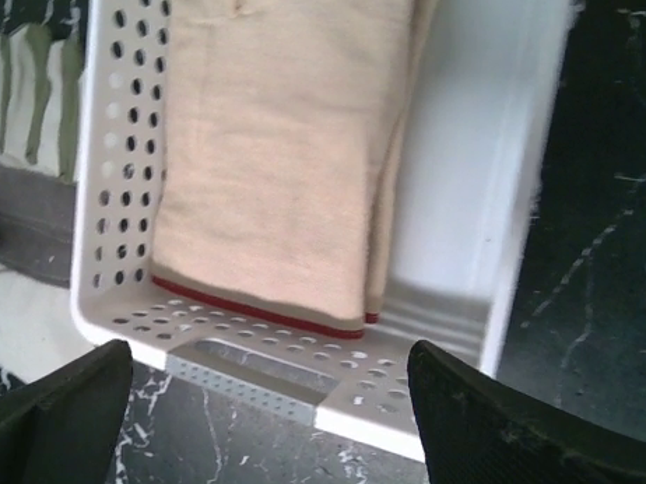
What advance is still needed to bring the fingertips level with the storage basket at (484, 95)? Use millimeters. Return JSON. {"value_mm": 155}
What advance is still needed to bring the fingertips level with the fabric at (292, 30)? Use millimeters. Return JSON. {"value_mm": 178}
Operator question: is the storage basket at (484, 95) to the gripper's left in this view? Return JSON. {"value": false}
